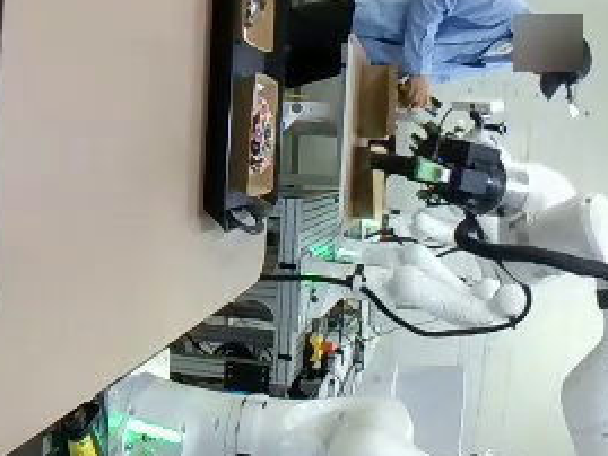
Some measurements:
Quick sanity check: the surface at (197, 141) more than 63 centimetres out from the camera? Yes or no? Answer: yes
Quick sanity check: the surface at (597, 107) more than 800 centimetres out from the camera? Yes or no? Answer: no
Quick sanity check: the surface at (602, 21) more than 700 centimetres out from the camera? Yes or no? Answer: no
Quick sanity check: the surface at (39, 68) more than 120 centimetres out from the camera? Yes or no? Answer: no
